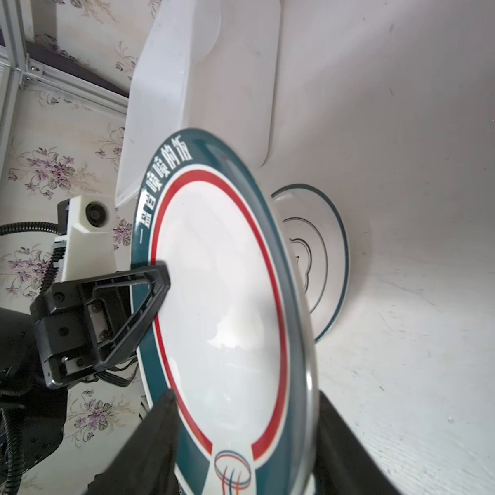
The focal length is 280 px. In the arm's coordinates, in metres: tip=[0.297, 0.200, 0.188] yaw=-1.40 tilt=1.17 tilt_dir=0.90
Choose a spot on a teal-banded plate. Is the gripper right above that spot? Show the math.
Teal-banded plate: pixel (226, 347)
Going straight down, the gripper lands at: (272, 398)
Gap right in the picture: about -0.037 m
Gap up in the picture: about 0.015 m
Picture right, in the arm's axes = (cos(yaw), sin(yaw)) = (cos(-1.40), sin(-1.40)) = (0.170, -0.985)
Picture up, in the arm's axes = (-sin(yaw), cos(yaw)) = (0.985, 0.170)
Move = gap right * picture right + gap up * picture up = -0.037 * (0.170, -0.985) + 0.015 * (0.985, 0.170) = (0.008, 0.039) m
New position = tip + move = (0.297, 0.200) + (0.008, 0.039) = (0.305, 0.239) m
Length of the move = sqrt(0.008^2 + 0.039^2) = 0.040 m
Lined up (within 0.02 m)? 0.040 >= 0.02, so no
